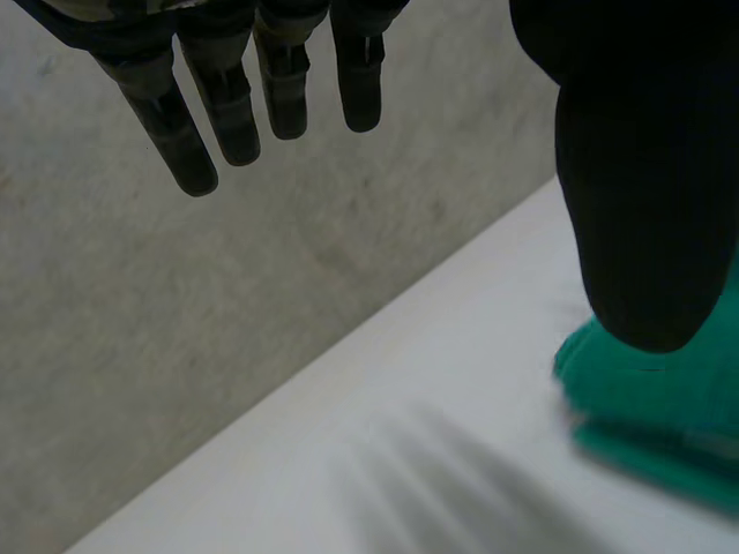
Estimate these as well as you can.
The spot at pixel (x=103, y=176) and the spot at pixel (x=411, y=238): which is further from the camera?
spot at pixel (x=411, y=238)
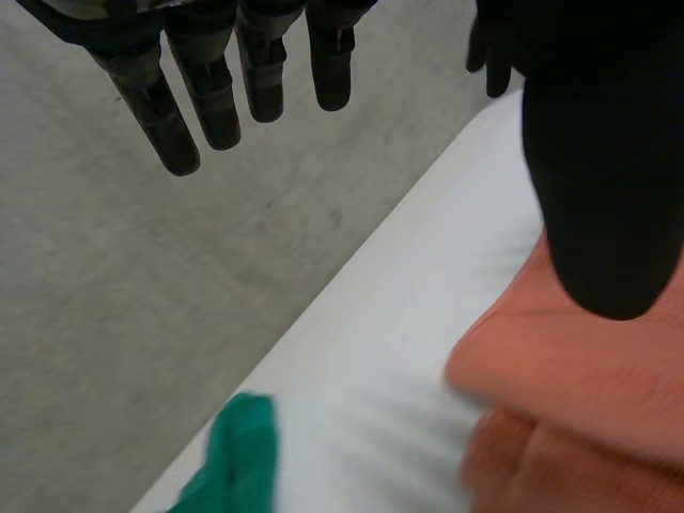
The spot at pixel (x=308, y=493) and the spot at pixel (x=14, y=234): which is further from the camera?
spot at pixel (x=14, y=234)
